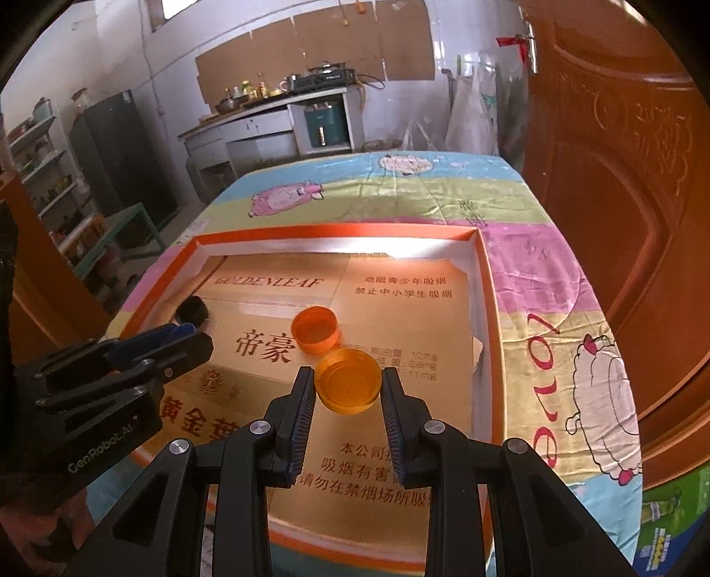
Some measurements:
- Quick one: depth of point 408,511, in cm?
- around 10.8 cm
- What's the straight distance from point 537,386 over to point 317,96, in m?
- around 1.554 m
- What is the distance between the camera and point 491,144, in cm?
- around 97.7 cm
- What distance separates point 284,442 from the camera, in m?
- around 0.075 m
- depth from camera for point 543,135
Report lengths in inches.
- around 20.9 in
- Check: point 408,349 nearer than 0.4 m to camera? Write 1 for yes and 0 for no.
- 1
